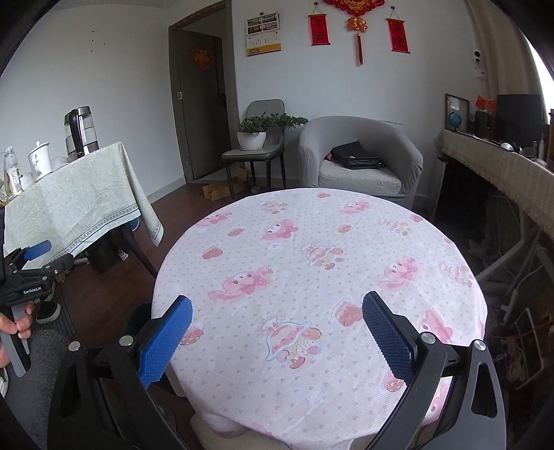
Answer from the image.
Give the pixel coordinates of a round table. Format: JSON
Answer:
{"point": [311, 249]}
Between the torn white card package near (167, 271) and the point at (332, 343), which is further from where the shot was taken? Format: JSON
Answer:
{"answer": null}
